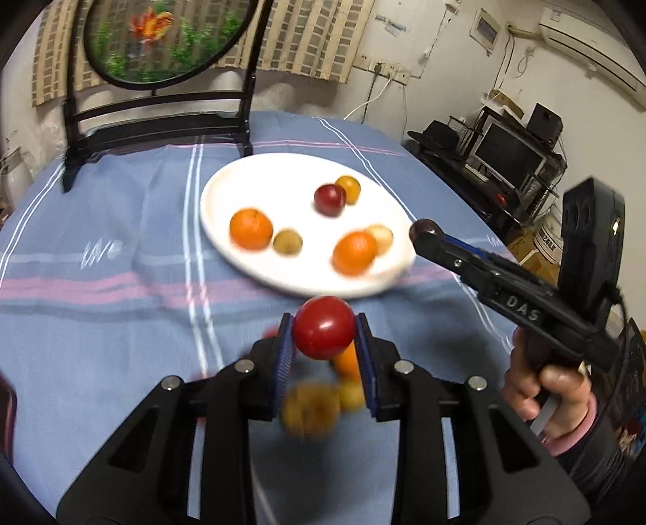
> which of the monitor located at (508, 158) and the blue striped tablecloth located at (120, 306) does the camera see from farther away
monitor
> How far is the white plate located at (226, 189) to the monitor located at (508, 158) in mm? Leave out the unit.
1526
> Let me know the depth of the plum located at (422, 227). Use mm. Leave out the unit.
179
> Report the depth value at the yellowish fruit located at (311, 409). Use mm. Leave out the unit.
137
